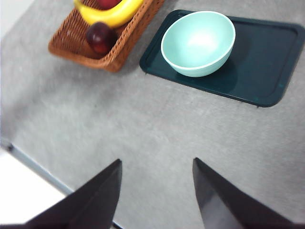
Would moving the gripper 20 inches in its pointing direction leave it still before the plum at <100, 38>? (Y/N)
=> N.
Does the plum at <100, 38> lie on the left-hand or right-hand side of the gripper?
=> Left.
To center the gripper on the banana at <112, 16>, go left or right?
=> Left.
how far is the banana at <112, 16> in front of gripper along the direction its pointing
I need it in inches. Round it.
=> 16 inches.
